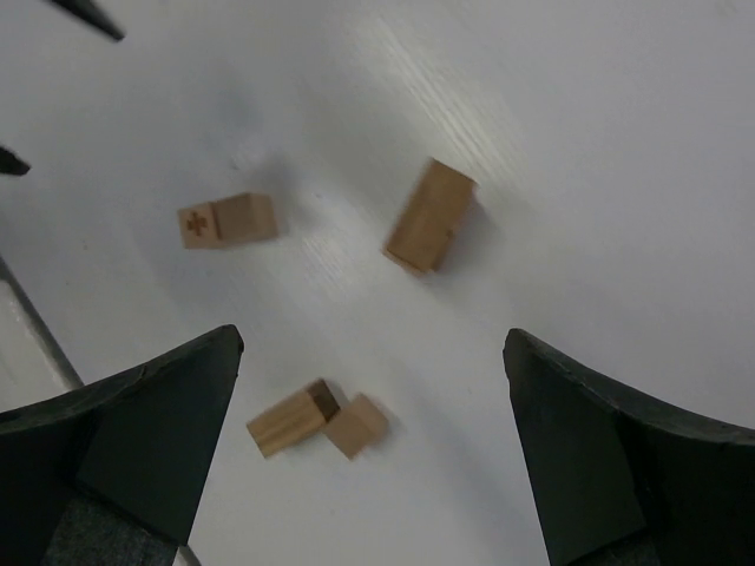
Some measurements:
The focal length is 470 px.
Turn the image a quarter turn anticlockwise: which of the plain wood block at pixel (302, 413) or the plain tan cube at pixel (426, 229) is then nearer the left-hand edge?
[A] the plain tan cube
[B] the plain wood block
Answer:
[A]
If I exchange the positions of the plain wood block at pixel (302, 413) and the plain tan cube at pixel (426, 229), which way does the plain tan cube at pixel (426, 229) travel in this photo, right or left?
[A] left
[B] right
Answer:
[A]
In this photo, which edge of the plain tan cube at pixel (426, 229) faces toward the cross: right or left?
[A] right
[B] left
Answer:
[B]
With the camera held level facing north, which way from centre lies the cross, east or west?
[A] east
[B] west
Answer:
[B]
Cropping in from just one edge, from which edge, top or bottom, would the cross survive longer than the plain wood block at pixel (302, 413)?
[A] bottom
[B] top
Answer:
[A]
